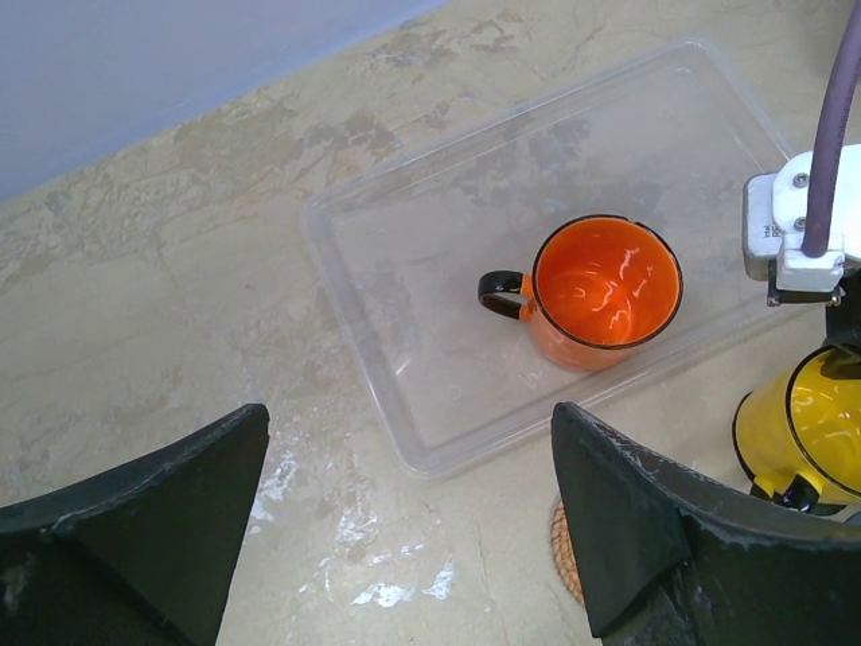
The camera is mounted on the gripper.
Sideways, where's the red-orange cup seen at (602, 290) compared to the fingertips? Answer in a sentence.
Answer:
The sideways correction needed to align the end effector with the red-orange cup seen at (602, 290) is 5.2 inches to the right.
With 3 inches more along my pointing direction, would I still be short of the red-orange cup seen at (602, 290)? (yes/no)
Answer:
yes
